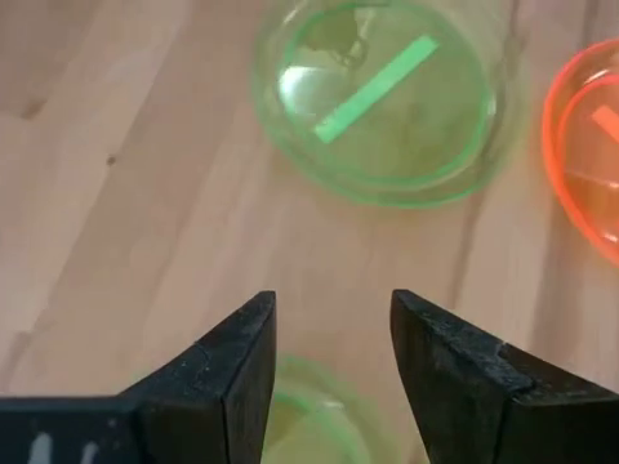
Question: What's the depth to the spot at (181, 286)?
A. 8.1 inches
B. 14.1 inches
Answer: A. 8.1 inches

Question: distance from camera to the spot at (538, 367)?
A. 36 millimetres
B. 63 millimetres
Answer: B. 63 millimetres

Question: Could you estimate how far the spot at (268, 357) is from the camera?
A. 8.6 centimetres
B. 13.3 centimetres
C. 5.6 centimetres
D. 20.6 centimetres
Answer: A. 8.6 centimetres

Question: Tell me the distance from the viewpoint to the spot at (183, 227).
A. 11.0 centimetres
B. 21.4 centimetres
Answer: B. 21.4 centimetres

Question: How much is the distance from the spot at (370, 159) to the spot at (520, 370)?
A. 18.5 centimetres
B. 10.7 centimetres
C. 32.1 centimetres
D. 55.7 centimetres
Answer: A. 18.5 centimetres

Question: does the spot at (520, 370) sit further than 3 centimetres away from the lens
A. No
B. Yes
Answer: B. Yes

